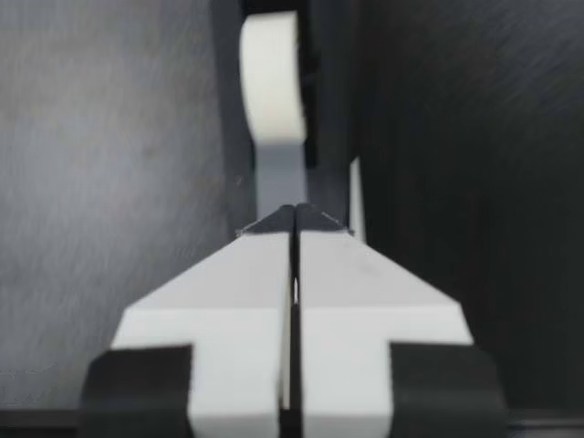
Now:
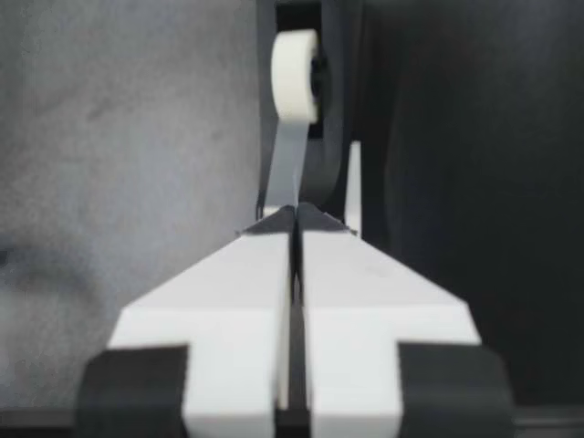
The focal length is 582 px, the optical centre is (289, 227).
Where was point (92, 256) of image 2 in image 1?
out of view
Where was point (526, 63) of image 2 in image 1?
[573, 48]
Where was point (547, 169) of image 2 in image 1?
out of view
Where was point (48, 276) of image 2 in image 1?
out of view
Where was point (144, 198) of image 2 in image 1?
[43, 244]
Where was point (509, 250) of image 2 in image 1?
[556, 302]
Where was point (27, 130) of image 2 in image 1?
out of view
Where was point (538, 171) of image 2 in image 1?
out of view
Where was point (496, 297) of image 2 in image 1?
[541, 364]
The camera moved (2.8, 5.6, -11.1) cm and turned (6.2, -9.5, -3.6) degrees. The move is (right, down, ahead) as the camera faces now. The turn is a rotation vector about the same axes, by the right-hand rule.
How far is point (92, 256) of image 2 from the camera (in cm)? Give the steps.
In image 1: out of view, so can't triangulate
Depth by eye ≈ 42.9 cm
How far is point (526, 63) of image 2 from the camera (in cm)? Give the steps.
In image 1: (573, 48)
Lens distortion: small
With the camera's turn undone = (573, 48) rotated by (-6.2, 9.5, 3.6) degrees = (704, 123)
Disparity in x = 704 - 526 = 178 px
Pixels from centre = 704 - 289 = 415 px
Depth = (focal length · move right - pixels from centre · move ahead) / disparity = (582 · 2.8 - 415 · (-11.1)) / 178 = (1629.6 - (-4606.5)) / 178 = 6236.1 / 178 = 35.0 cm
